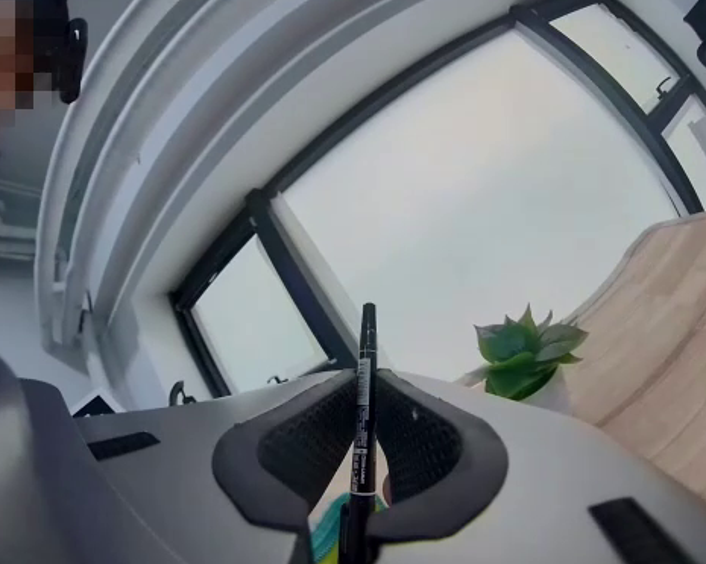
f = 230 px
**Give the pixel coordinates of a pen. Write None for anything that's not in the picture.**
366,390

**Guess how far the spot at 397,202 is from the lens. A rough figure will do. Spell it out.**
Ninety centimetres

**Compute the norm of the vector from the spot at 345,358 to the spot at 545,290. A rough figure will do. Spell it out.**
Eighty-three centimetres

